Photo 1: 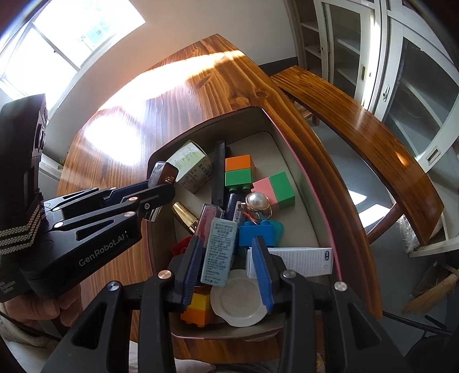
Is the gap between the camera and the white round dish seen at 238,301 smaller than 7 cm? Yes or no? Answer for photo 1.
No.
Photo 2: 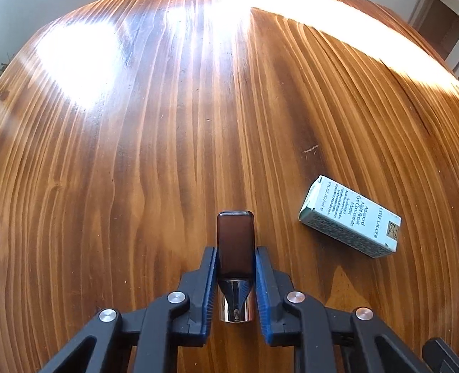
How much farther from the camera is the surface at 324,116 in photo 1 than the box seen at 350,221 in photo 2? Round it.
44 cm.
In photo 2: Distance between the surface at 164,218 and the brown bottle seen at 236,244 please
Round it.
5 cm.
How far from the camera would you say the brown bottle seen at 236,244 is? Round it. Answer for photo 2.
11 cm.
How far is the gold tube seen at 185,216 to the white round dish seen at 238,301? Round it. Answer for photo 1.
12 cm.
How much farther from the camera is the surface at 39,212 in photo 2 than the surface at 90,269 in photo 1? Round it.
7 cm.
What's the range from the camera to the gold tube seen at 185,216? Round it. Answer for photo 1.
22 cm.
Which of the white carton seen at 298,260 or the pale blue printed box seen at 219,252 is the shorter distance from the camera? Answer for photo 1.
The white carton.
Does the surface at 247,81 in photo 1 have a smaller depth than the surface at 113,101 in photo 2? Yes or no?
No.
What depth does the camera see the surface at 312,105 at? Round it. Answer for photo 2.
18 cm.
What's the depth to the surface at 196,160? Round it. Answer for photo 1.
21 cm.
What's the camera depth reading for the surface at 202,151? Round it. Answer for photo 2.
16 cm.
